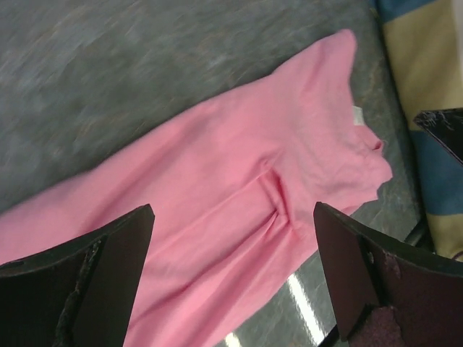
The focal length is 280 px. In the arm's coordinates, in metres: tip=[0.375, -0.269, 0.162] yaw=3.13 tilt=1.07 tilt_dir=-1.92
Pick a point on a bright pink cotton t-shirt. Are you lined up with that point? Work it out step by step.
Bright pink cotton t-shirt: at (234, 173)
Spot straight below the gripper: (159, 207)
Offset right in the picture ≈ 0.085 m
Offset up in the picture ≈ 0.036 m
Picture right, in the arm's axes = (cos(yaw), sin(yaw)) = (cos(3.13), sin(3.13)) = (-1.000, 0.012)
Picture up, in the arm's axes = (-sin(yaw), cos(yaw)) = (-0.012, -1.000)
Move = offset right × picture right + offset up × picture up = 0.085 × (-1.000, 0.012) + 0.036 × (-0.012, -1.000) = (-0.085, -0.035) m
New position = tip + move = (0.375, -0.269) + (-0.085, -0.035) = (0.290, -0.304) m
Distance to move = √((-0.085)² + (-0.035)²) = 0.092 m
Lined up (within 0.02 m)? 0.092 ≥ 0.02, so no
